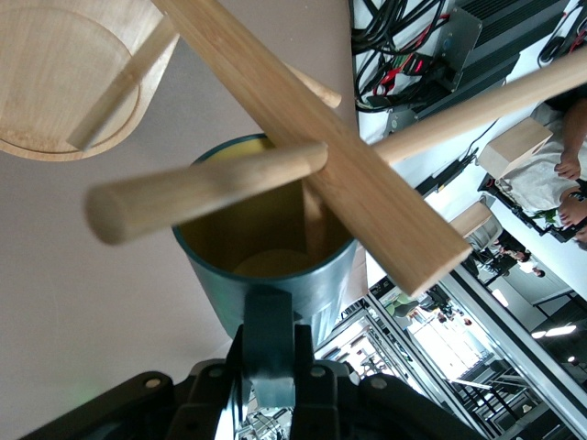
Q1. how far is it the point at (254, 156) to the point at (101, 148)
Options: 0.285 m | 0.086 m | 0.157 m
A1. 0.285 m

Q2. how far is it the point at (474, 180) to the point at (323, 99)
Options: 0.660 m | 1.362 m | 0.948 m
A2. 1.362 m

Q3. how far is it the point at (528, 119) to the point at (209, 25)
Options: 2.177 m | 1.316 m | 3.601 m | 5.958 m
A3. 1.316 m

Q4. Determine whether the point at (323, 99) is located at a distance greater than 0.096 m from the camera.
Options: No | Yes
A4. Yes

